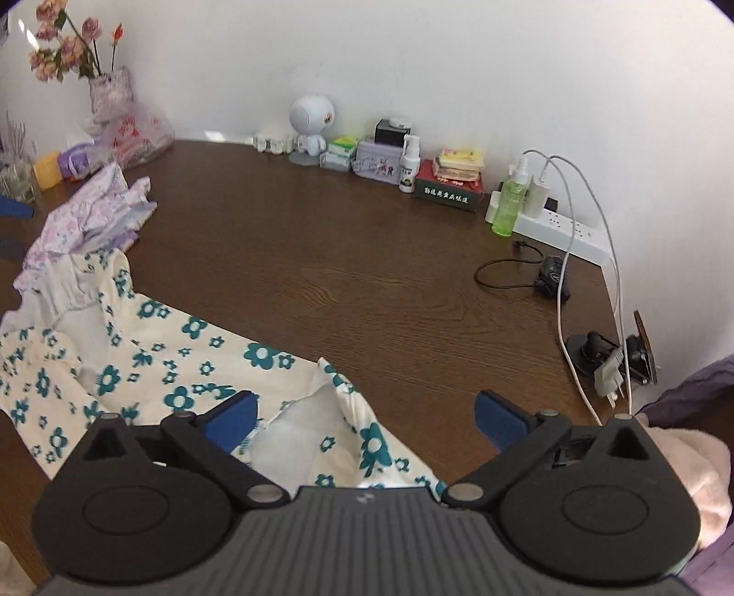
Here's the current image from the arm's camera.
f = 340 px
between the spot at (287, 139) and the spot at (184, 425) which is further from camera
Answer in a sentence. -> It would be the spot at (287, 139).
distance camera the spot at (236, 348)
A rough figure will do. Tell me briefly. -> Around 30cm.
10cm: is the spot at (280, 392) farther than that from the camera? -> yes
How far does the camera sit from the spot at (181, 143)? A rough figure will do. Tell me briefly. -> Close to 69cm.
